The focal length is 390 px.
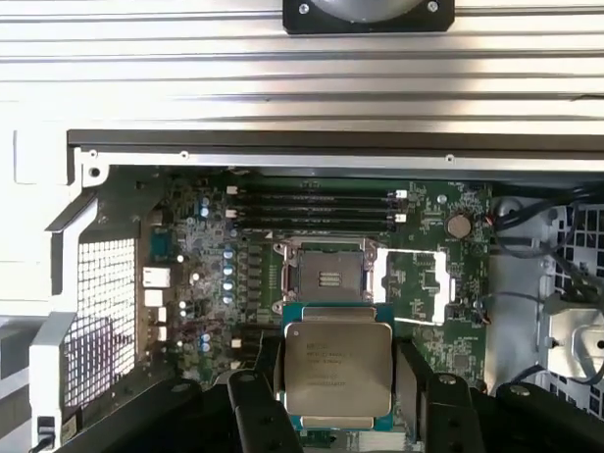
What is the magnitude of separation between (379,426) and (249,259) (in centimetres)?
22.0

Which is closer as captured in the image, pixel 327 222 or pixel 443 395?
pixel 443 395

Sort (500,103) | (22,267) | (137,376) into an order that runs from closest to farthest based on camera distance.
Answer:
(500,103) → (137,376) → (22,267)

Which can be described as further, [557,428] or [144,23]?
[144,23]

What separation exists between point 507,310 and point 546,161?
21.3 centimetres

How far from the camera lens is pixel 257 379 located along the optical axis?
0.112 meters

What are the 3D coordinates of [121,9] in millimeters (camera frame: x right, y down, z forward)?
(-98, -117, 210)

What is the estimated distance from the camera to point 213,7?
0.680 feet

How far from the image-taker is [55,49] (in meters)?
0.212

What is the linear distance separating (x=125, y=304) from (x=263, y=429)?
26.0 centimetres

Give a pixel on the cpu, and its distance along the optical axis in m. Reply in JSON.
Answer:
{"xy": [337, 371], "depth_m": 0.153}

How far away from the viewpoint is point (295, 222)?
0.354 m

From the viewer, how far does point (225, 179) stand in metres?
0.356

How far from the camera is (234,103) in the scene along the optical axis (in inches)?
8.05

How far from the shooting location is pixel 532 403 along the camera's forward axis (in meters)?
0.102

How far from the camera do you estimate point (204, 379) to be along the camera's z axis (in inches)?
14.29

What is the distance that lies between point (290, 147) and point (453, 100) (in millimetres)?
87

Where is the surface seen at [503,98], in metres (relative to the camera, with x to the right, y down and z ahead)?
(0.103, -0.066, 0.196)
